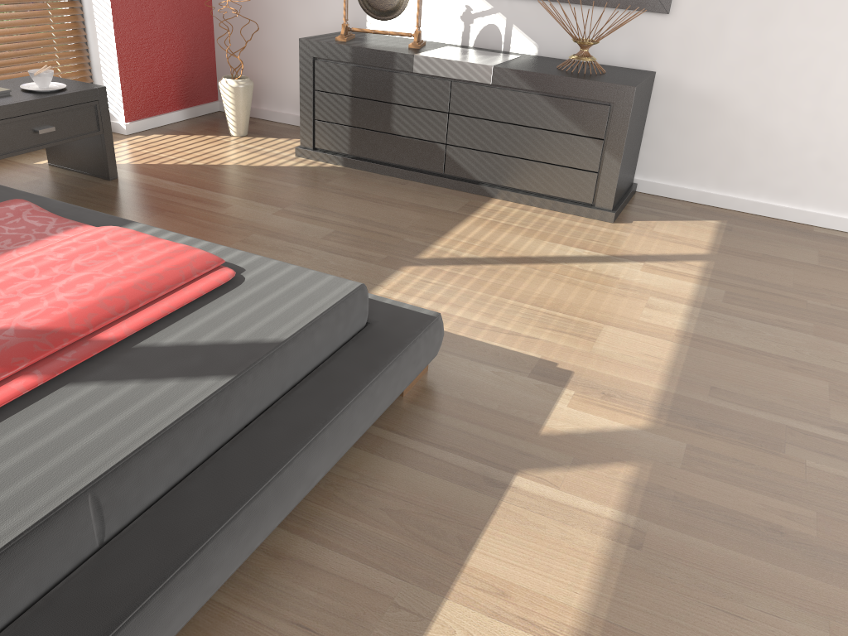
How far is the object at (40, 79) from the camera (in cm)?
313.5
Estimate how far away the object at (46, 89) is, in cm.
315.0
